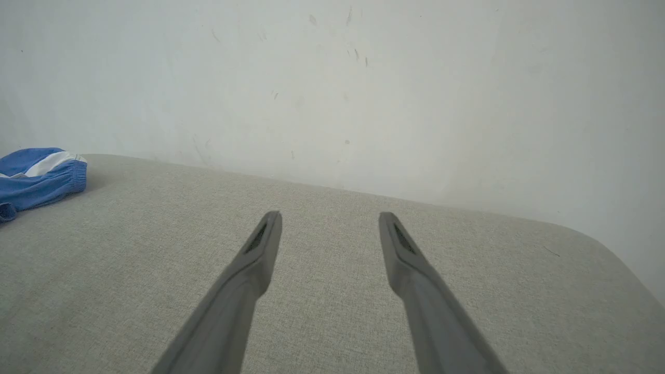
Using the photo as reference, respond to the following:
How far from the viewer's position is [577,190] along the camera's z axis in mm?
460

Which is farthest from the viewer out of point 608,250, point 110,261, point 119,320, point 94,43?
point 94,43

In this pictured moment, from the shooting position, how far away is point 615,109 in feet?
1.25

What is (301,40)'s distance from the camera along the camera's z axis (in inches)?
17.94

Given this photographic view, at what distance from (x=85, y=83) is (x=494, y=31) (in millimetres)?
935

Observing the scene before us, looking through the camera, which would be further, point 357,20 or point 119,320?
point 357,20

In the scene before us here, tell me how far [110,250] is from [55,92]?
75.9 centimetres

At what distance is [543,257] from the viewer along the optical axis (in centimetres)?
32.0

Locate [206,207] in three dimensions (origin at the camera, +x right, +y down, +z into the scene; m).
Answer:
(-0.177, 0.030, 0.366)

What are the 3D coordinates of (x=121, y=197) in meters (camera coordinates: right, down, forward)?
(-0.316, 0.017, 0.382)

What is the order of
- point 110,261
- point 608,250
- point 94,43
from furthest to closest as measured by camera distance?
point 94,43
point 608,250
point 110,261

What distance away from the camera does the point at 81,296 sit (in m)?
0.23

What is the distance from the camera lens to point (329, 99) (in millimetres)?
500

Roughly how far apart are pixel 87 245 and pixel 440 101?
0.55 m

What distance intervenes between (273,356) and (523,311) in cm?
24.1

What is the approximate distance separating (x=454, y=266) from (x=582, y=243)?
24.4cm

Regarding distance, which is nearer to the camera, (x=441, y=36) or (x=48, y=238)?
(x=48, y=238)

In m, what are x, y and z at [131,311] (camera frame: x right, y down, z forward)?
(-0.179, 0.112, 0.224)

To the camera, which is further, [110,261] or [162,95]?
[162,95]

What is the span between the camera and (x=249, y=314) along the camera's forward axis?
74 mm

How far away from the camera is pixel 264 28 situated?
0.46 m

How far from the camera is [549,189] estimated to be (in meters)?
0.47

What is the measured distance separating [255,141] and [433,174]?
399 mm
